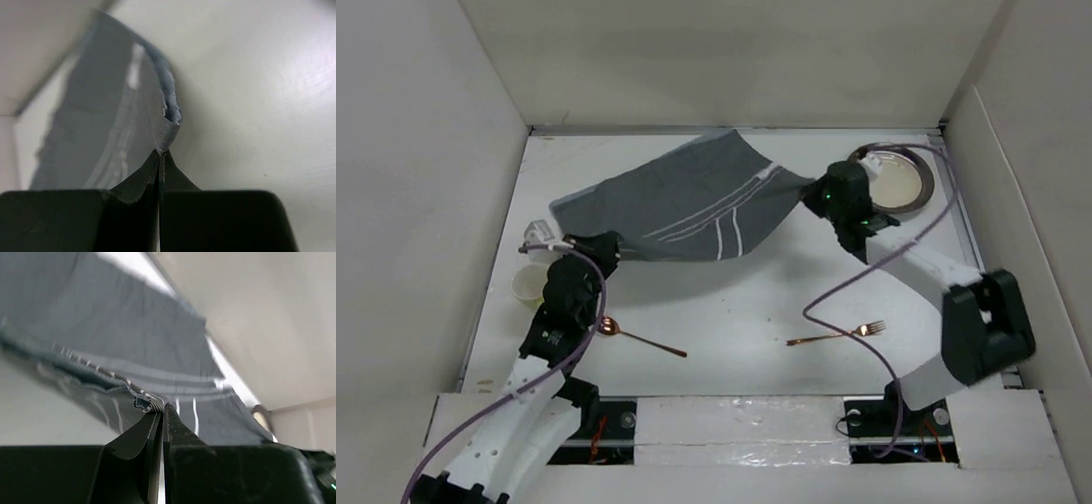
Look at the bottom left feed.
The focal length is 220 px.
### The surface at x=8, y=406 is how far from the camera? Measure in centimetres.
23.5

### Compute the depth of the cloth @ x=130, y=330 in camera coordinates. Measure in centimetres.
40.8

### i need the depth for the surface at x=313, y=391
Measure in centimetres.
83.8

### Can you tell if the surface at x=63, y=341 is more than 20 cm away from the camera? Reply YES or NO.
YES

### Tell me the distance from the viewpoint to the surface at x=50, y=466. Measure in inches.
1.2

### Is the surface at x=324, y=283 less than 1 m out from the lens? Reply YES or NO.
YES

